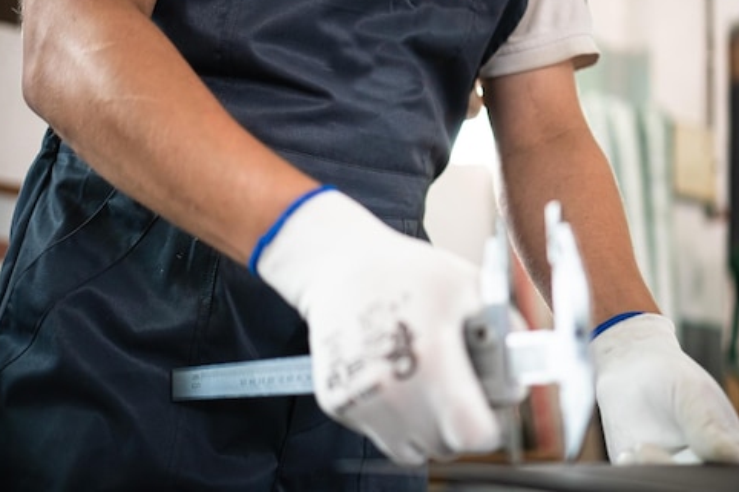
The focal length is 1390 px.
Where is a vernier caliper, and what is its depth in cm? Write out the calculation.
Position in the image: (482, 339)
Endpoints: (172, 391), (589, 324)
Size in the image = sqrt((589 - 172)**2 + (391 - 324)**2) = 422 px
Physical size ~ 21.9 cm
Depth = focal length * physical size / size in the image = 1390 * 21.9 / 422 = 72.1 cm
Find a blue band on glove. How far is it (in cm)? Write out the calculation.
Position in the image: (281, 224)
Endpoints: (247, 267), (321, 186)
Size in the image = sqrt((321 - 247)**2 + (267 - 186)**2) = 110 px
Physical size ~ 6.1 cm
Depth = focal length * physical size / size in the image = 1390 * 6.1 / 110 = 77.1 cm
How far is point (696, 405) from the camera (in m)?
0.883
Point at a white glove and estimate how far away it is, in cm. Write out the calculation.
Position in the image: (384, 328)
Endpoints: (304, 200), (460, 451)
Size in the image = sqrt((460 - 304)**2 + (451 - 200)**2) = 296 px
Physical size ~ 15.4 cm
Depth = focal length * physical size / size in the image = 1390 * 15.4 / 296 = 72.3 cm
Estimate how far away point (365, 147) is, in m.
0.929
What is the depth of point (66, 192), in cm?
91.1
